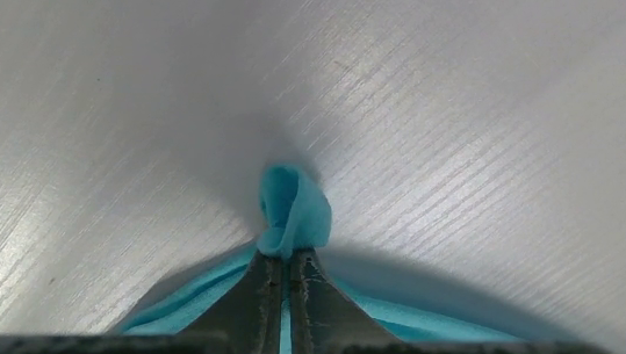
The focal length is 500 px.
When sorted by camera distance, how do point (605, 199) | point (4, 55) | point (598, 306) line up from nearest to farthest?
point (4, 55) < point (605, 199) < point (598, 306)

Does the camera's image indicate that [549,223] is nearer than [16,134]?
No

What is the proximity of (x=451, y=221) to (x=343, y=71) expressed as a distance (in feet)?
0.204

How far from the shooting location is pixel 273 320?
0.086 m

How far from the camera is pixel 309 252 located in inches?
5.09

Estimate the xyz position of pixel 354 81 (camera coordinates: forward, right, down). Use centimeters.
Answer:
(12.4, 1.0, -2.3)

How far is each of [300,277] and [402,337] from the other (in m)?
0.081

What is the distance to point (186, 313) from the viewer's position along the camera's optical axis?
0.159 m

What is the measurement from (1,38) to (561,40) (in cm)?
13.0

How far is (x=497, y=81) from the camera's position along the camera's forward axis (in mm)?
129

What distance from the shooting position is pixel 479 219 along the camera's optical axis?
0.156m

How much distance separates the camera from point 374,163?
0.456 feet

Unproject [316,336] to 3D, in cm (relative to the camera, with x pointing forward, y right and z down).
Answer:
(7.6, 0.0, 2.4)

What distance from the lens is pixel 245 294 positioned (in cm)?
9.7

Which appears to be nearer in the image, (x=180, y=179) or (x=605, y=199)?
(x=180, y=179)

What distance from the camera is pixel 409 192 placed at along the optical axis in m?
0.146

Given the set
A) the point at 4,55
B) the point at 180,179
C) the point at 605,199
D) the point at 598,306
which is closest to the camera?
the point at 4,55

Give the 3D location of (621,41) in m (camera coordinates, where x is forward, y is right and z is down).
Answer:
(0.127, 0.077, -0.034)

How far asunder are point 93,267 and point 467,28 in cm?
12.3

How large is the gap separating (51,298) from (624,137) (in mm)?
178

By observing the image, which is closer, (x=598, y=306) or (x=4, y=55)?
(x=4, y=55)

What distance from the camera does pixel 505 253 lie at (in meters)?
0.167

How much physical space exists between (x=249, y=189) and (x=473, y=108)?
0.209 feet
